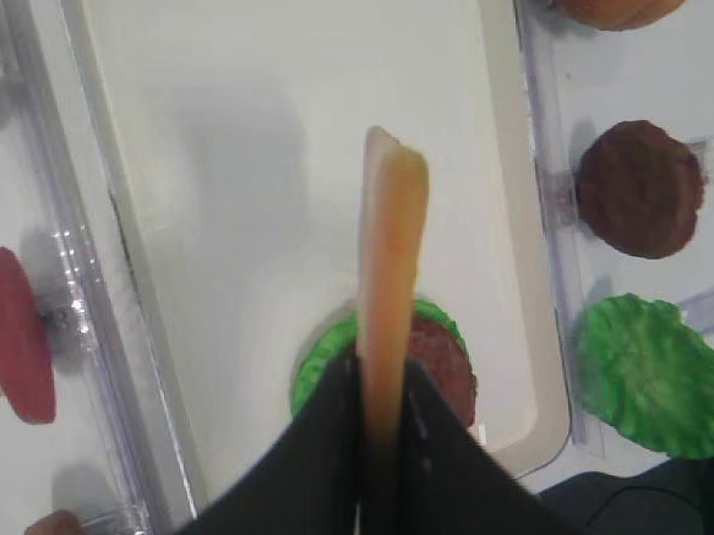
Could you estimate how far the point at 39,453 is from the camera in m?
0.321

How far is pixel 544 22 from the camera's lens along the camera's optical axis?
39.0 cm

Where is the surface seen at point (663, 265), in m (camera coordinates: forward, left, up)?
(0.466, -0.239, 0.002)

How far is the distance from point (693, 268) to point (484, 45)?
0.254 meters

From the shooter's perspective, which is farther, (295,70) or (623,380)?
(623,380)

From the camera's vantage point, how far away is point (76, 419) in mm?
325

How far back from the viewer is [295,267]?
0.358 metres

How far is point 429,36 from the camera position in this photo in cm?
36.9

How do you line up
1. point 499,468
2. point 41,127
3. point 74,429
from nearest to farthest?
point 499,468, point 41,127, point 74,429

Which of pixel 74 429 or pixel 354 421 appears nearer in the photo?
pixel 354 421

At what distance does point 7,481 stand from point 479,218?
30.6 cm

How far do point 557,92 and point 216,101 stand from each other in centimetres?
22.5

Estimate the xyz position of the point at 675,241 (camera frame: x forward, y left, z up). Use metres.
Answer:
(0.358, -0.191, 0.016)

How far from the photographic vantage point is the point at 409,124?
0.372 m

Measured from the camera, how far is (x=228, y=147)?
33.7 cm

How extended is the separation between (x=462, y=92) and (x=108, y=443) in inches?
11.52

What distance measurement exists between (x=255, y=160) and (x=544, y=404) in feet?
0.863

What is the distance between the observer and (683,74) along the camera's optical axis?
43.5cm

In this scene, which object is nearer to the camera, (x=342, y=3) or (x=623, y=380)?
(x=342, y=3)

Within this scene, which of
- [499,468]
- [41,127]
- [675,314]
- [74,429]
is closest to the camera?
[499,468]

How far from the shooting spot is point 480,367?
413mm

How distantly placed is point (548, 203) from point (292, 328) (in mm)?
193

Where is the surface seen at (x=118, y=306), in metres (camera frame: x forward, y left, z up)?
(0.321, 0.125, -0.020)
